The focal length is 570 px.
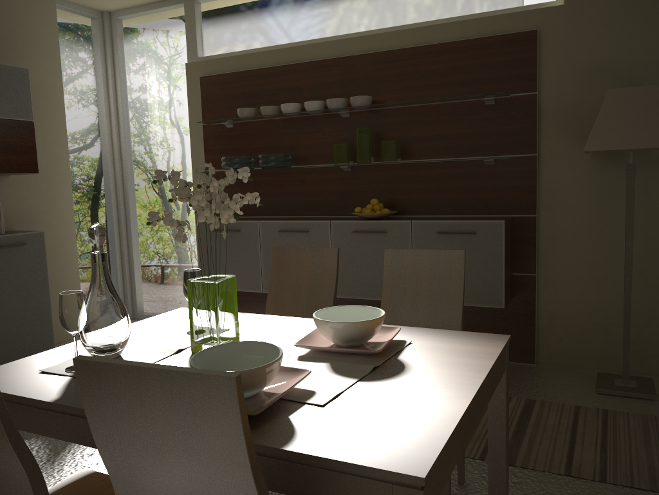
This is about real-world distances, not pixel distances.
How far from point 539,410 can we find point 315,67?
293 centimetres

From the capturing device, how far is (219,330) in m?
1.72

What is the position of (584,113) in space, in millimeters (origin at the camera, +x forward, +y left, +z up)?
(3694, -1647, 869)

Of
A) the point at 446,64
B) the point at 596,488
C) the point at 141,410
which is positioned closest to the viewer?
the point at 141,410

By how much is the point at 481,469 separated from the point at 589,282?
5.82 feet

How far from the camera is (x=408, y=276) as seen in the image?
2.48 metres

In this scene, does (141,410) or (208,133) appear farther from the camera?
(208,133)

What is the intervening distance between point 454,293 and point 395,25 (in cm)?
265

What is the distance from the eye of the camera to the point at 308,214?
15.2 ft

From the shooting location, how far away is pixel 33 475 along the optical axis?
1203 mm

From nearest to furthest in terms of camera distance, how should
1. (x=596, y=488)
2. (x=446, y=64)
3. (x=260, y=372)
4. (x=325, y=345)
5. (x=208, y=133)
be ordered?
(x=260, y=372) → (x=325, y=345) → (x=596, y=488) → (x=446, y=64) → (x=208, y=133)

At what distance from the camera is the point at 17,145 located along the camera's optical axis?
4.21 m

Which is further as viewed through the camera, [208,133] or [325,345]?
[208,133]

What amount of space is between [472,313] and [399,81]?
1.76 meters

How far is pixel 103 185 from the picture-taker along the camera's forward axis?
5.52 metres

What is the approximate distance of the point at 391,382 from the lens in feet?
4.96

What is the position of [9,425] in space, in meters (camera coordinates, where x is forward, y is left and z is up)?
(1.15, 0.65, -0.36)

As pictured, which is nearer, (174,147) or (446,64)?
(446,64)

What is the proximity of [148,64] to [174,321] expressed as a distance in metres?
3.83

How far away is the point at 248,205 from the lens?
487cm

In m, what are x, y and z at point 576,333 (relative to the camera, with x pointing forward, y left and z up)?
(3.87, -1.68, -0.58)

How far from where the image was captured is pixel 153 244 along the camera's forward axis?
220 inches

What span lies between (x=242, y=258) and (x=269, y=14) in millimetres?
2039
